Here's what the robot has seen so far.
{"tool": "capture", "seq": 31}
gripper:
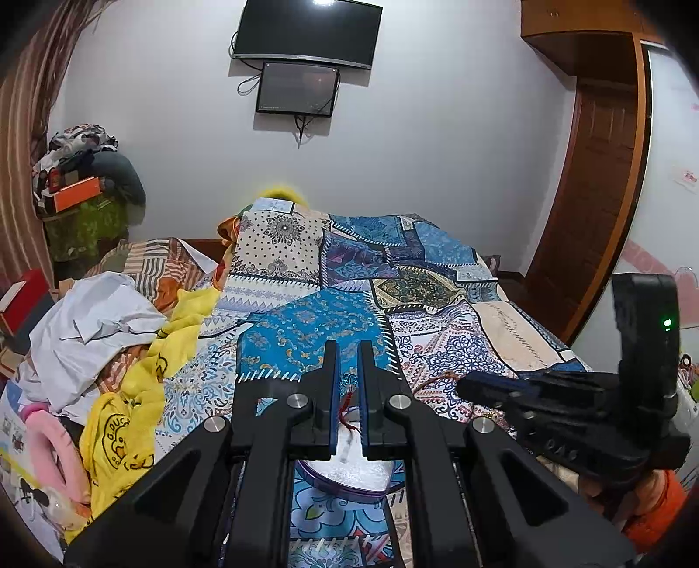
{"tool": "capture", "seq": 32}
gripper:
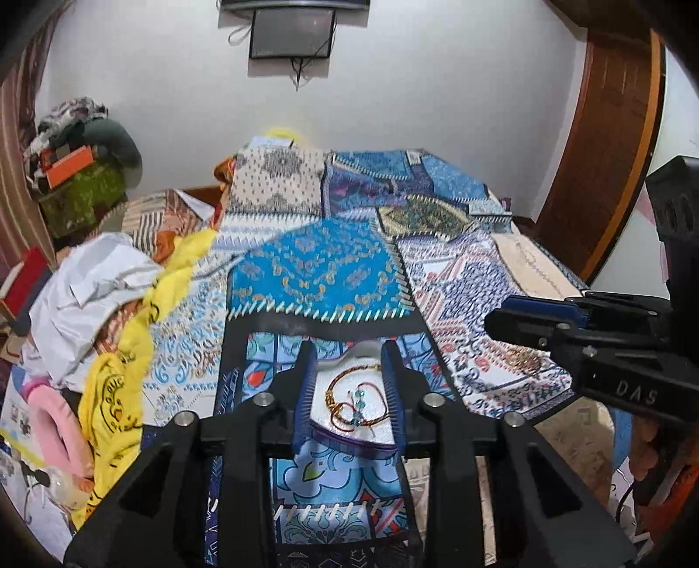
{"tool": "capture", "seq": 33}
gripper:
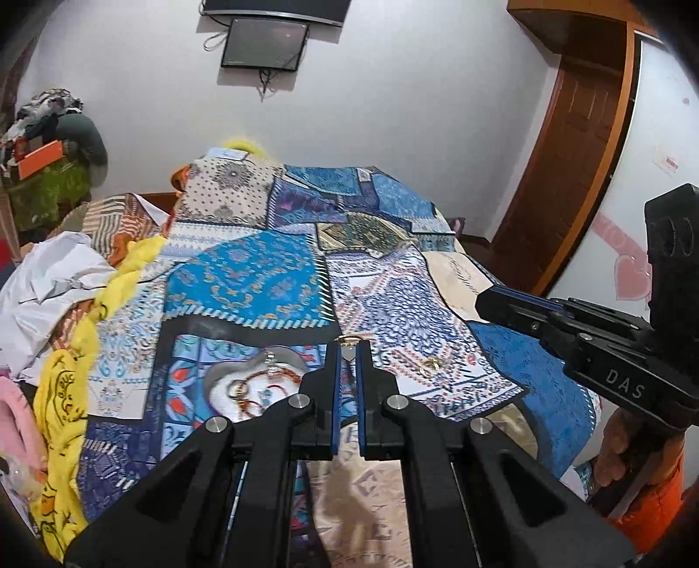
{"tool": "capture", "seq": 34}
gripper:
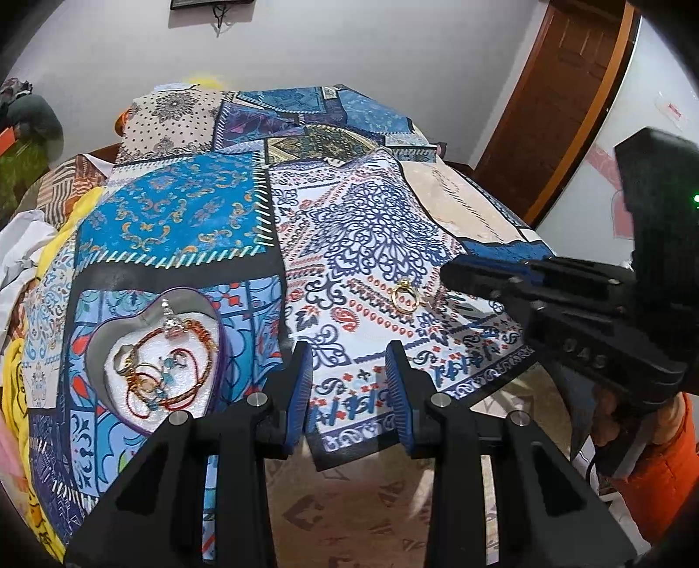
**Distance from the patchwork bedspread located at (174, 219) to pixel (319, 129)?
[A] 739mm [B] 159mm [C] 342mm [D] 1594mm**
[C] 342mm

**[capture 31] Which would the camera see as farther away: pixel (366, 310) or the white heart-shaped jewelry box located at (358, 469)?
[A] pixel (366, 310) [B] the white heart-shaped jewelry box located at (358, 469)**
[A] pixel (366, 310)

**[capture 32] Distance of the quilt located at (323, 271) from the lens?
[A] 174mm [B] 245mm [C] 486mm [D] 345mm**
[D] 345mm

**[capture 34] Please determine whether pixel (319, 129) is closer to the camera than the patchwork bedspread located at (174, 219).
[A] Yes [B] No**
[B] No

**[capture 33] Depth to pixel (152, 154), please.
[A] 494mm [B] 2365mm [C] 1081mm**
[C] 1081mm

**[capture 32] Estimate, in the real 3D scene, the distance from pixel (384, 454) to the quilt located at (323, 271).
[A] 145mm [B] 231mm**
[B] 231mm

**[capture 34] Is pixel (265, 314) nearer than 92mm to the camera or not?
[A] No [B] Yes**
[A] No

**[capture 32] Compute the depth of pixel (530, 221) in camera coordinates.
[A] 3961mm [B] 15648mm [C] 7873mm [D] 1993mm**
[D] 1993mm

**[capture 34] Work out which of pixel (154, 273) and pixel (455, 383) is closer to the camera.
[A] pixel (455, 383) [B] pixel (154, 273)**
[A] pixel (455, 383)

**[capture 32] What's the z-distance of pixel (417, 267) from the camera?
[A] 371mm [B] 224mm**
[A] 371mm

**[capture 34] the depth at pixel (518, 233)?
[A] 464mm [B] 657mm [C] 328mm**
[C] 328mm

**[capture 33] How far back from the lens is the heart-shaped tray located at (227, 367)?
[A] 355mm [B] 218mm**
[B] 218mm

